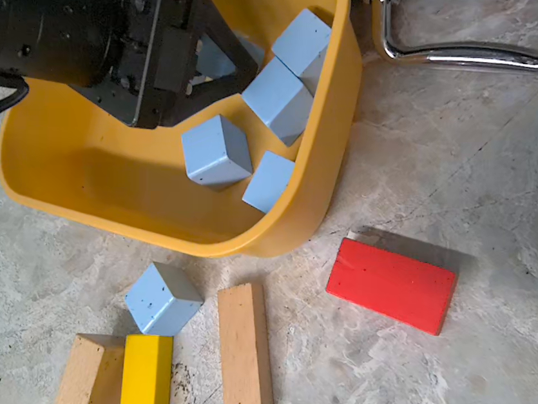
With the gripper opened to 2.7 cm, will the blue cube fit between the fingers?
no

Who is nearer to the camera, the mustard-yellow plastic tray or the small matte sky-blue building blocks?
mustard-yellow plastic tray

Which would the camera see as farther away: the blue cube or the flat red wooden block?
blue cube

